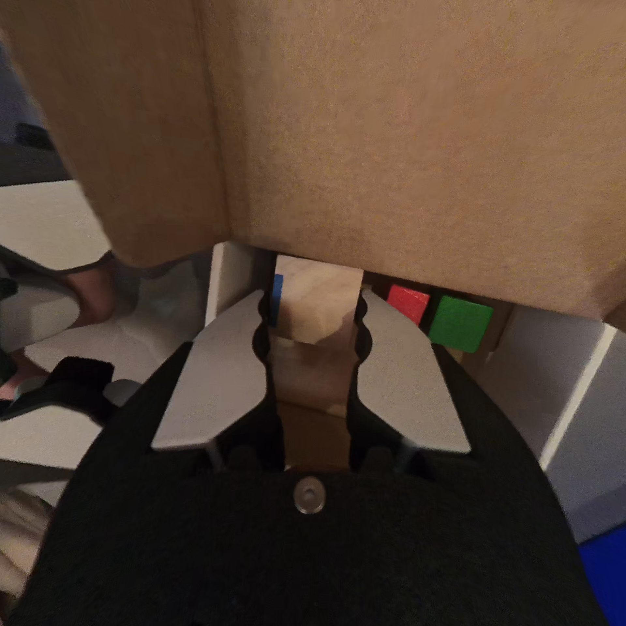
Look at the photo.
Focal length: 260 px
(1) What is the distance between the camera and the spot at (377, 390)? Round it. Reply in plain English.
Solution: The z-distance from the camera to the spot at (377, 390) is 7cm.
(2) What is the distance between the camera and the spot at (404, 389)? Round it. Reply in plain English.
Solution: The z-distance from the camera to the spot at (404, 389) is 7cm.
(3) What is the distance between the camera and the spot at (368, 128)? Round it. Reply in plain English.
Solution: The z-distance from the camera to the spot at (368, 128) is 7cm.
(4) What is the distance between the camera and the spot at (140, 170)? Round it. Reply in plain English.
Solution: The z-distance from the camera to the spot at (140, 170) is 7cm.
(5) What is the distance between the camera and the spot at (467, 435)? Round it. Reply in plain English.
Solution: The z-distance from the camera to the spot at (467, 435) is 6cm.
